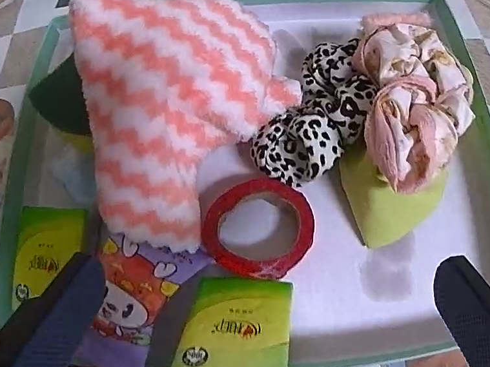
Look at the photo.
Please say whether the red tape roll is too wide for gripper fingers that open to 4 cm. yes
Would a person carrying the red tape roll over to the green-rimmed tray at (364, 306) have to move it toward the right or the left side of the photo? right
